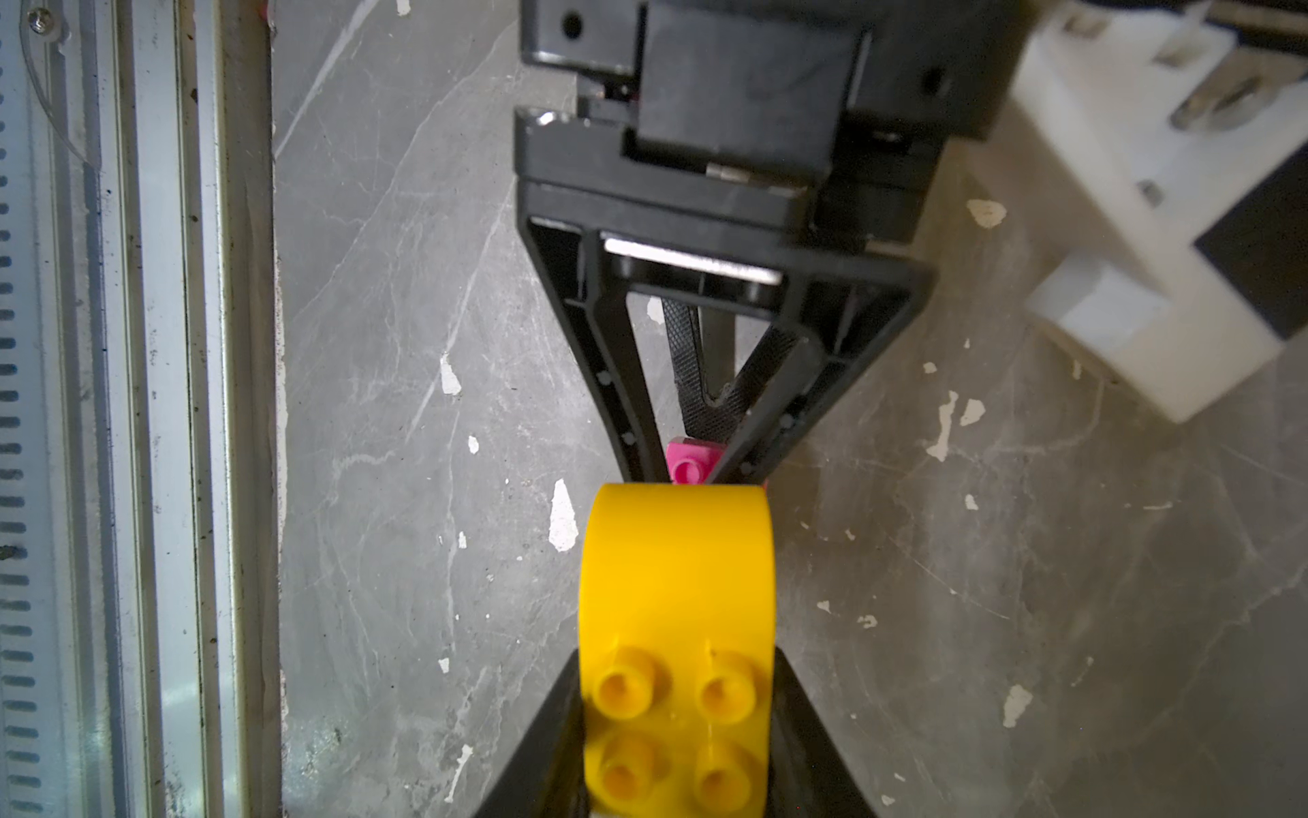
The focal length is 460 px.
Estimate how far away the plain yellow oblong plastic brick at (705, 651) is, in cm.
7.4
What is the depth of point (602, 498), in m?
0.09
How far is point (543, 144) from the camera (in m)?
0.07
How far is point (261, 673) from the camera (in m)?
0.20
